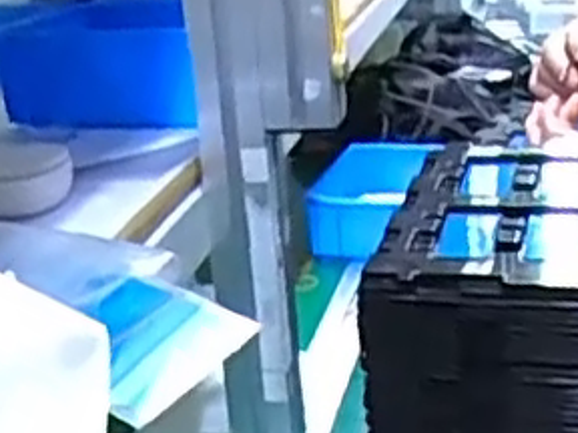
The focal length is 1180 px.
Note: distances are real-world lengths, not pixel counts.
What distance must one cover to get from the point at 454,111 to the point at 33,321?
1.227m

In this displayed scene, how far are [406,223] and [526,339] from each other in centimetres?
13.3

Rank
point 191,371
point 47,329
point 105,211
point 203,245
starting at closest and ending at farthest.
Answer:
point 47,329 < point 191,371 < point 105,211 < point 203,245

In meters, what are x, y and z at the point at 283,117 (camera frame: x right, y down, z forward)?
(-0.003, -0.056, 0.662)

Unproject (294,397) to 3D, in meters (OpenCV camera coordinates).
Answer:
(0.003, 0.113, 0.731)

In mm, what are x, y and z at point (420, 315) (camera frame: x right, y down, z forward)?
(77, 59, 689)

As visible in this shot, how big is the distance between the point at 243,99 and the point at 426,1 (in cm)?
130.3

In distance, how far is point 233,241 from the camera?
704mm

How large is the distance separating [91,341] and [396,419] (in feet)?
1.387

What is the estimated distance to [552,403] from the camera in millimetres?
686

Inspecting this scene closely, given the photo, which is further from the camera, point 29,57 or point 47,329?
point 29,57

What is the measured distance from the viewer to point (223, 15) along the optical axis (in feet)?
2.174

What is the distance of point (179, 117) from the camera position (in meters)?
0.768

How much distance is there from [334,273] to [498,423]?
0.500 metres

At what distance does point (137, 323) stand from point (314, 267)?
2.229 ft

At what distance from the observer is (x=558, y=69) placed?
3.537 feet

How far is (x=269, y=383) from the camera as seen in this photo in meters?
0.725

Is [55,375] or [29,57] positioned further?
[29,57]

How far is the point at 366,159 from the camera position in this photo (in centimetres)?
131.9

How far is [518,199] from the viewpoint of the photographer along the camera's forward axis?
32.79 inches

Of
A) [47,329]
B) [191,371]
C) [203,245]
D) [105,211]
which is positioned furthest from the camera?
[203,245]

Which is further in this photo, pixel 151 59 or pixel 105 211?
pixel 151 59

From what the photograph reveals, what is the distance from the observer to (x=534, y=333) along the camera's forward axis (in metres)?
0.675
